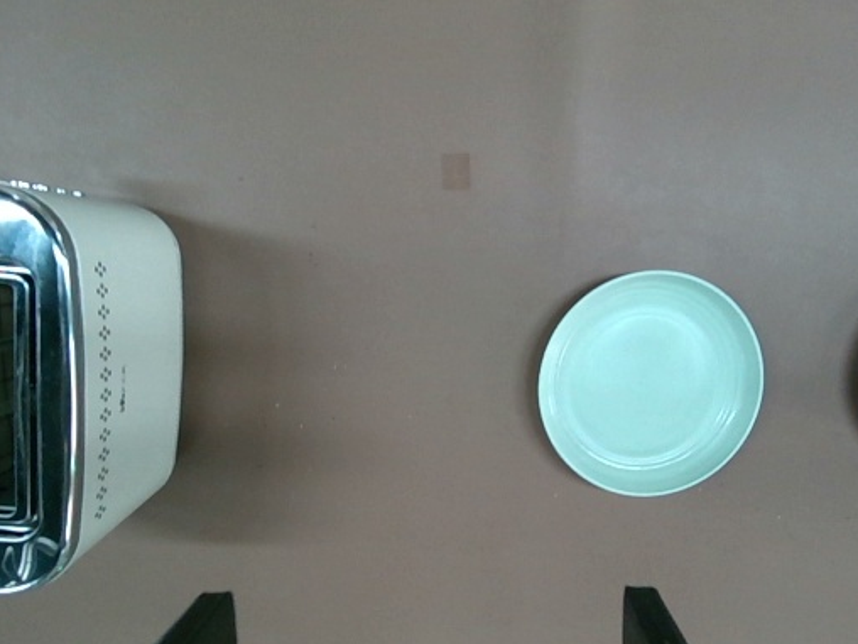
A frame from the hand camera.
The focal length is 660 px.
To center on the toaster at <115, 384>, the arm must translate left.
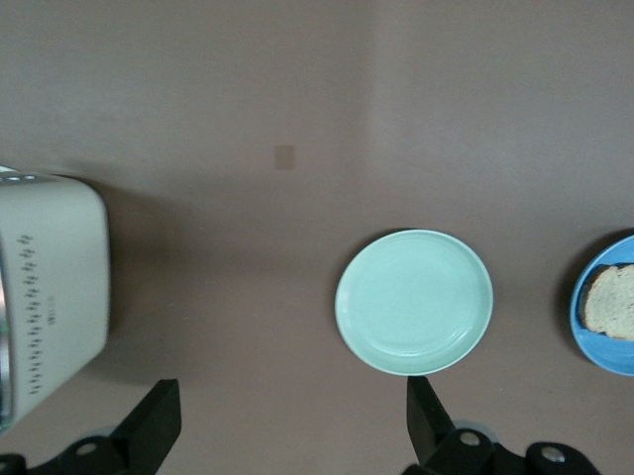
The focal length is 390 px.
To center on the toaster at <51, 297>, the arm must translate left.
